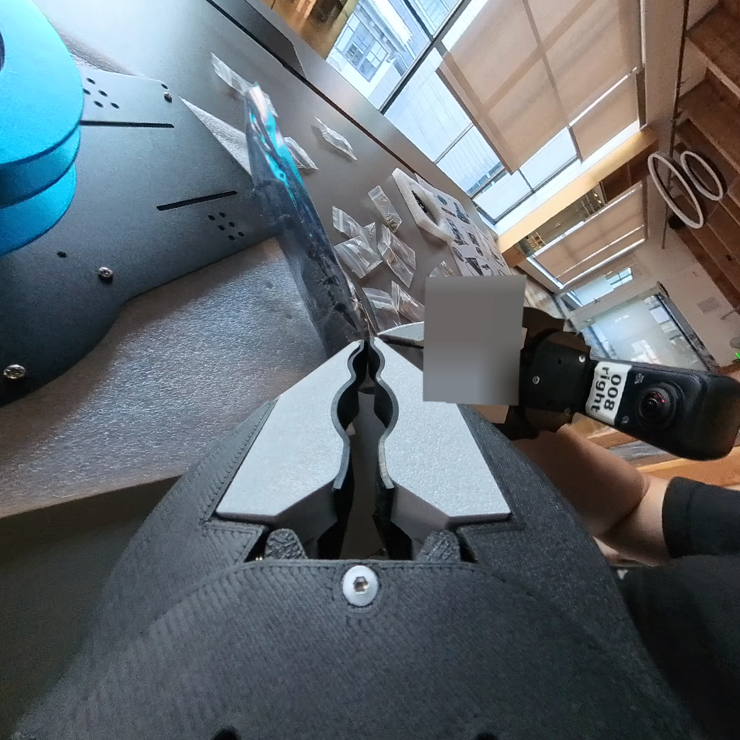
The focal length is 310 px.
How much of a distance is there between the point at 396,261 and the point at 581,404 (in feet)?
0.838

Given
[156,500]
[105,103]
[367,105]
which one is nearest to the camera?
[156,500]

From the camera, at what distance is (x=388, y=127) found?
0.683 m

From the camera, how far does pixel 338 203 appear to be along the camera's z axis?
1.149ft

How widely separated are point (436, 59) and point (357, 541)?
4.658 meters

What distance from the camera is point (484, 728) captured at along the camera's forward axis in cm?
3.7

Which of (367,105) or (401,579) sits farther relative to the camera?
(367,105)

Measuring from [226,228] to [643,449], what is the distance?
2.939 metres

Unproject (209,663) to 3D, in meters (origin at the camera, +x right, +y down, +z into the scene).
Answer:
(-0.022, 0.040, 0.043)

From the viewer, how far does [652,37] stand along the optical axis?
344.5 cm

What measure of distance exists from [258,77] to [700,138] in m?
7.532

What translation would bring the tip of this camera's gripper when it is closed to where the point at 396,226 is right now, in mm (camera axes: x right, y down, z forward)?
(37, -187, 282)

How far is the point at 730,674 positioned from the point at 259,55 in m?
0.678

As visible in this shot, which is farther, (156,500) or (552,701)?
(156,500)

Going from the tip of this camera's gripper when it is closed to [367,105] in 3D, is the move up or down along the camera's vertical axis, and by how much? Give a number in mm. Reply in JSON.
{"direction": "up", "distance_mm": 538}

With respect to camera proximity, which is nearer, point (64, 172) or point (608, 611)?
point (608, 611)

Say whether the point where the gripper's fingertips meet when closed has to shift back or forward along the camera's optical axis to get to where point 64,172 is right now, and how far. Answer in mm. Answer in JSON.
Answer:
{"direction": "back", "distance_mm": 64}

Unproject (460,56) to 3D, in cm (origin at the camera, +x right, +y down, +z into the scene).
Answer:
(93.3, -324.2, 320.7)

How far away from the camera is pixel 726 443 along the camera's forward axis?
0.149m

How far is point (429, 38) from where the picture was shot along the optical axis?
3.110 metres

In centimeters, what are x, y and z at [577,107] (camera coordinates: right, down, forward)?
(278.5, -353.1, 417.4)

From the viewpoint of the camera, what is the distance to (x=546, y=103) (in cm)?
398.6

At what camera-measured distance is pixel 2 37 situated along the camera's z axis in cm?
8.1

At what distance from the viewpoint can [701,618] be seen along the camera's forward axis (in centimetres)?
19.2

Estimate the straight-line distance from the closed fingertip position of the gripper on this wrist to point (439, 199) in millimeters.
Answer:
668

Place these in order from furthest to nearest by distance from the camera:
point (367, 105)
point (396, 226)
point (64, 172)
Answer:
point (367, 105) > point (396, 226) > point (64, 172)

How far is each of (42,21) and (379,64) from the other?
4.358 metres
